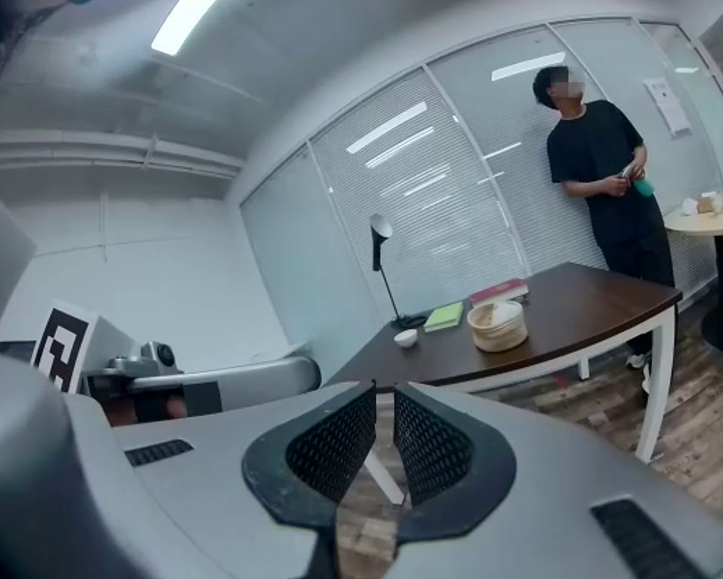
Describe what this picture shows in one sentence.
A wide-angle view past a gripper's black-tipped jaws shows a dark-topped table with a lamp, a small white bowl, books and a round wooden container, while a person in dark clothes stands by a glass partition.

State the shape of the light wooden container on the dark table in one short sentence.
It is round, like a short cylinder.

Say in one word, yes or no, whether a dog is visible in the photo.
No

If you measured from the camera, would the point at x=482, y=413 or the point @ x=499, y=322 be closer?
The point at x=482, y=413 is closer.

